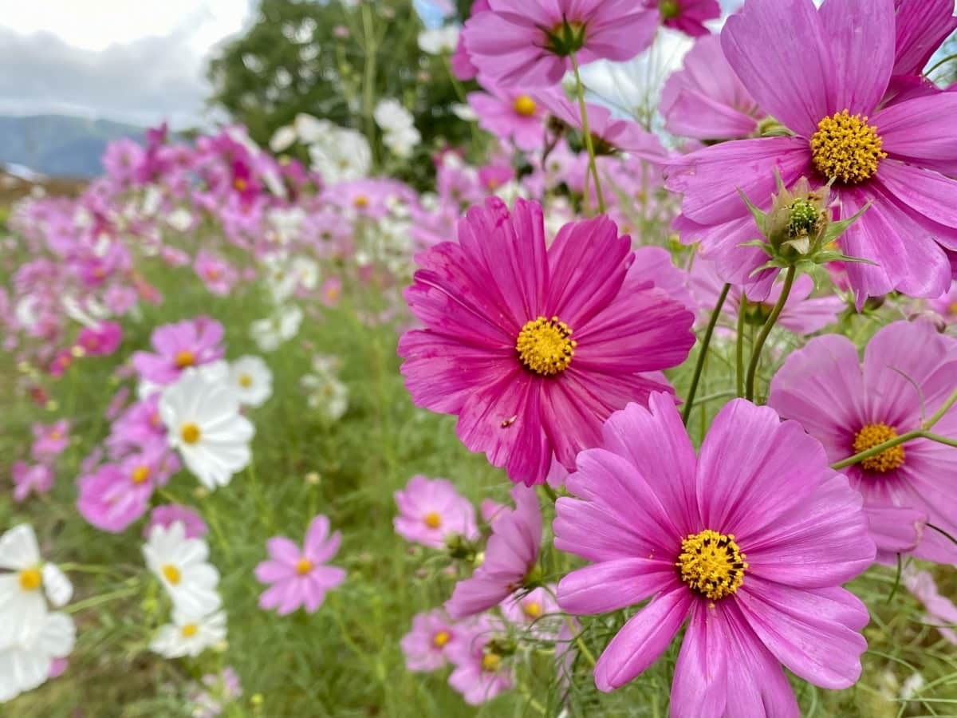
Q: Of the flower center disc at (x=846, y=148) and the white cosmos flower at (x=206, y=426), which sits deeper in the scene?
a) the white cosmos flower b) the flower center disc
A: a
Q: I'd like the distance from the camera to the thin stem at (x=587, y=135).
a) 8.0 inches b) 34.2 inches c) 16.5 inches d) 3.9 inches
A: a
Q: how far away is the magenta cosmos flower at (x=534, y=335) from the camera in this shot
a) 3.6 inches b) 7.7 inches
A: b
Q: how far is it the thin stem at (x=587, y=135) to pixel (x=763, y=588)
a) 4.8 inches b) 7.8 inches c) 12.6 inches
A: a
